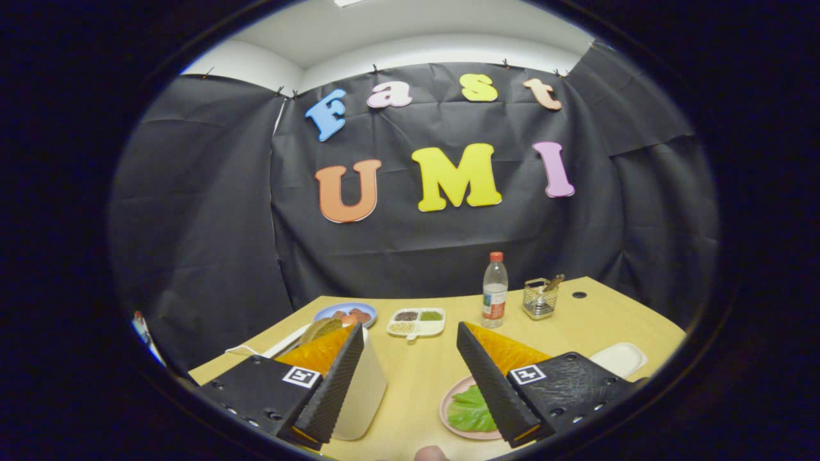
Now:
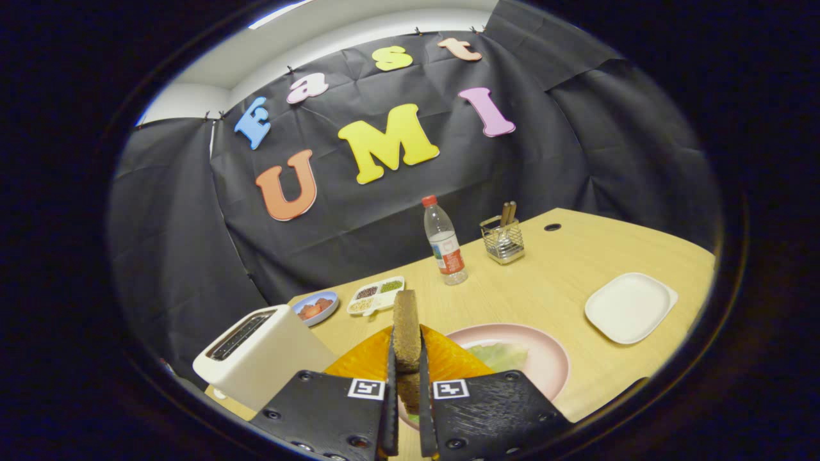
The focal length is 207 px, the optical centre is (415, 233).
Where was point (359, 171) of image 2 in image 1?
[423, 198]
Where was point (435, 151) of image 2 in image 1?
[498, 199]
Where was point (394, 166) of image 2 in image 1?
[457, 203]
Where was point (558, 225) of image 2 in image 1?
[584, 294]
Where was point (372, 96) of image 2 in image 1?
[453, 124]
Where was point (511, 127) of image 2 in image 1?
[571, 190]
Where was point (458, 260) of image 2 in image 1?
[501, 310]
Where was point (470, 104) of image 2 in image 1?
[541, 158]
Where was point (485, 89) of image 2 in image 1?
[558, 146]
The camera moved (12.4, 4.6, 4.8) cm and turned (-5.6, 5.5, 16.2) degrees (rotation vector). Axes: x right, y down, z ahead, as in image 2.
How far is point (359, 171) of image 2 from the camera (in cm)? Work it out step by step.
Same point in image 1: (423, 198)
Lens distortion: too large to triangulate
Depth: about 77.9 cm
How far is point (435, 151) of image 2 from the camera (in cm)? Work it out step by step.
Same point in image 1: (498, 199)
Lens distortion: too large to triangulate
Depth: about 77.0 cm
